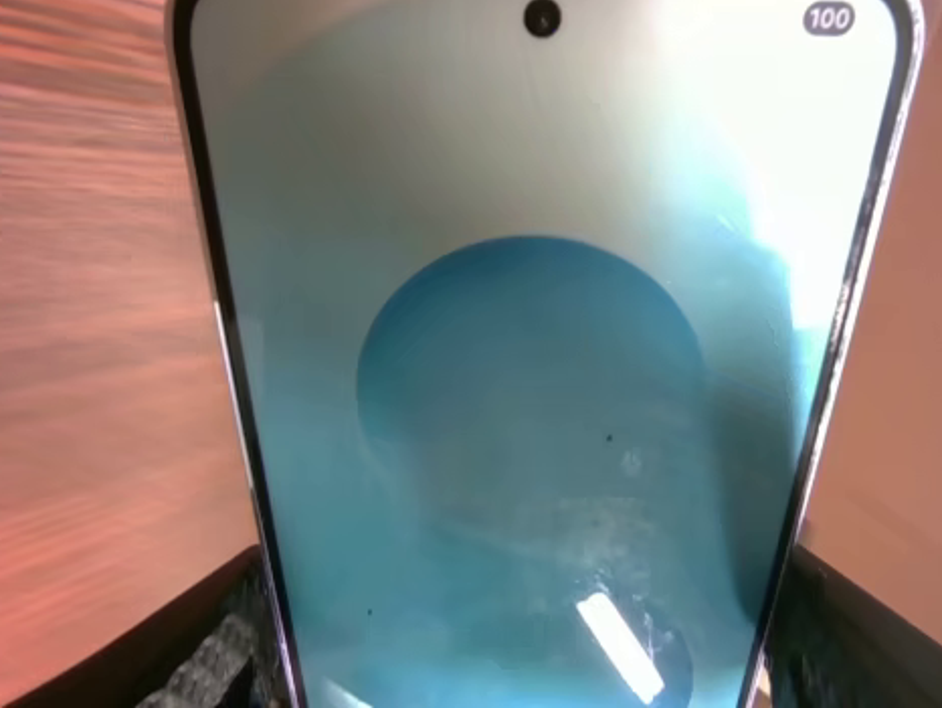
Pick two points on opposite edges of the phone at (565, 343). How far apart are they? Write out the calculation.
Real size ≈ 6.9 cm
Edge pixels: (225, 343), (845, 343)
Size in the image = 845 - 225 = 620 px
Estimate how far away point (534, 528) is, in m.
0.081
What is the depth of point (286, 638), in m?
0.087
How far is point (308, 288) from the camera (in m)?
0.071
